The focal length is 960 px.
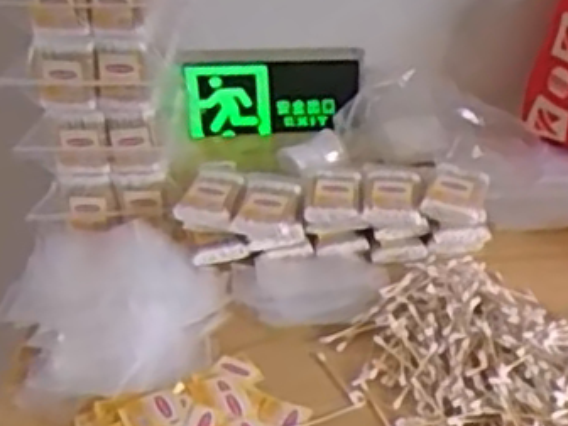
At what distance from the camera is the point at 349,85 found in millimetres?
1165

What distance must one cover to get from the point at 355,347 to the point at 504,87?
51.8 cm

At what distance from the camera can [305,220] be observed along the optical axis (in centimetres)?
96.1

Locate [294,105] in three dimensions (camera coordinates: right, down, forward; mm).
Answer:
(14, -132, 1184)

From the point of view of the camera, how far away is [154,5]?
0.946 meters

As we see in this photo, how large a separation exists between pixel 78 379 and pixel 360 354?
251 mm

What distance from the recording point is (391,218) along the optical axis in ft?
3.104

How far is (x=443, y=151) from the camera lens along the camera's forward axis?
1.024 meters

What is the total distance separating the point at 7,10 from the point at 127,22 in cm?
14.6

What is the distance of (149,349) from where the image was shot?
2.888 ft

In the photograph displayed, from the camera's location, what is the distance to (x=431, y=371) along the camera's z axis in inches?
32.42

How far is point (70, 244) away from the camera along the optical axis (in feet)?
3.310

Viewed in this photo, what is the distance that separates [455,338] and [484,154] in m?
0.237

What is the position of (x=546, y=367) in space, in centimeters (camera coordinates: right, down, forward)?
(21.5, 12.6, 78.2)

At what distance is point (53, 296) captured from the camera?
950 millimetres

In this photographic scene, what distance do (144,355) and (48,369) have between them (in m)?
0.088

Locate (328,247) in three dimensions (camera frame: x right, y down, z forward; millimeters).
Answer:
(47, 35, 986)
